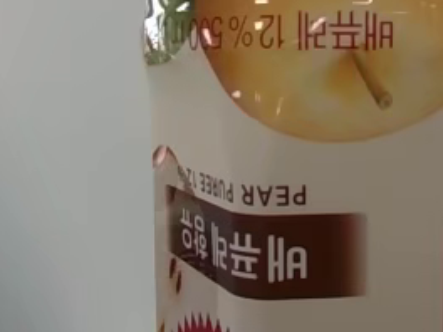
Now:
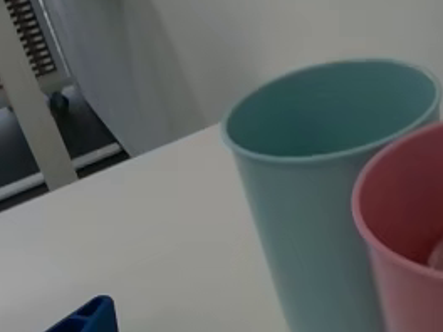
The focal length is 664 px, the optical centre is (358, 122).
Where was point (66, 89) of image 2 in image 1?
out of view
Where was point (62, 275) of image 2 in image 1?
out of view
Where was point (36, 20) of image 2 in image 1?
out of view
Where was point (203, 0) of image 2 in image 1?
[27, 328]
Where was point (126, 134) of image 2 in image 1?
out of view
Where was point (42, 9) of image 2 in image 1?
out of view
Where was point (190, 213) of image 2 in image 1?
out of view
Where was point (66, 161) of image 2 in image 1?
out of view
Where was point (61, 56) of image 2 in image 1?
out of view
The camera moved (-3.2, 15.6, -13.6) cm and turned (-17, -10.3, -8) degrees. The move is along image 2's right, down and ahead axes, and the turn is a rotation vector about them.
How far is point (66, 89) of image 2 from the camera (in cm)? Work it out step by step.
Same point in image 1: out of view, so can't triangulate
Depth by eye ≈ 314.3 cm
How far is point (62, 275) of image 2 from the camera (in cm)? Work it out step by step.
Same point in image 1: out of view, so can't triangulate
Depth by eye ≈ 71.2 cm
